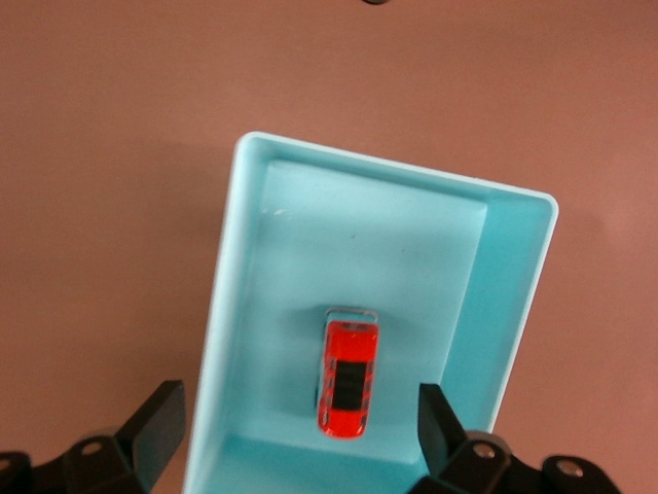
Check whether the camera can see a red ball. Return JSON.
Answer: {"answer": false}
